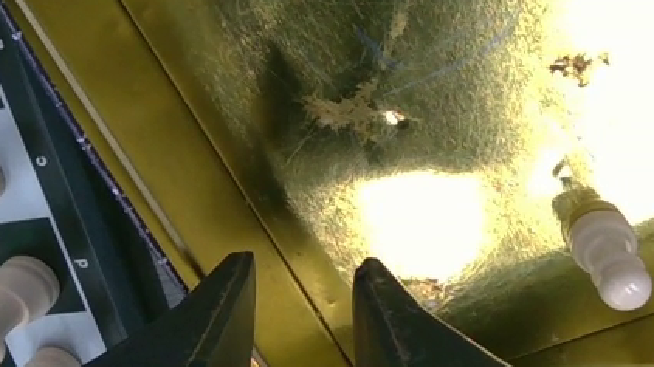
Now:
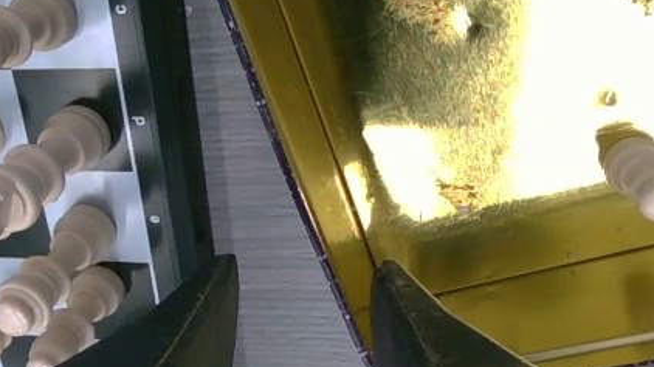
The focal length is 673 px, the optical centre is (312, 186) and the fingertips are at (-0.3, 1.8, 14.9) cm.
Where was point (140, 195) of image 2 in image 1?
[98, 332]
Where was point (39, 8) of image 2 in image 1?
out of view
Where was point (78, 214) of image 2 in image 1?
[42, 359]
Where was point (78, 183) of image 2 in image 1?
[37, 328]
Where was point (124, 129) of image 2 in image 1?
[69, 272]
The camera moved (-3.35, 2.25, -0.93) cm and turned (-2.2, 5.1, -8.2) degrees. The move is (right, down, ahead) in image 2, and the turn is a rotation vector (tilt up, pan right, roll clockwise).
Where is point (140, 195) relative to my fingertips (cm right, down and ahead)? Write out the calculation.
Same point in image 1: (98, 332)
Lens distortion: small
With the camera's turn undone = (98, 332) rotated by (2.2, -5.1, 8.2) degrees = (14, 273)
Shift in x = 14 - 140 = -126 px
Pixels from centre = 14 - 312 = -298 px
Depth = (focal length * move right - pixels from centre * move ahead) / shift = (673 * (-3.35) - (-298) * (-0.93)) / (-126) = (-2254.55 - 277.14) / (-126) = -2531.69 / (-126) = 20.1 cm
Right of the camera = (x - centre x) * depth / focal length = (140 - 312) * 20.1 / 673 = -5.1 cm
Down from the camera = (y - centre y) * depth / focal length = (195 - 186) * 20.1 / 673 = 0.3 cm
Offset = (right, down, depth) - fingertips = (-5.1, 0.3, 20.1) - (-0.3, 1.8, 14.9) = (-4.8, -1.5, 5.2) cm
Would closing now pinch that exact spot? no
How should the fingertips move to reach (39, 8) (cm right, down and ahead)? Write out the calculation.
Same point in image 1: out of view, so can't triangulate
Depth ~ 17.1 cm
Right of the camera = (x - centre x) * depth / focal length = (39 - 312) * 17.1 / 673 = -6.9 cm
Down from the camera = (y - centre y) * depth / focal length = (8 - 186) * 17.1 / 673 = -4.5 cm
Offset = (right, down, depth) - fingertips = (-6.9, -4.5, 17.1) - (-0.3, 1.8, 14.9) = (-6.6, -6.3, 2.2) cm
Would closing now pinch that exact spot? no
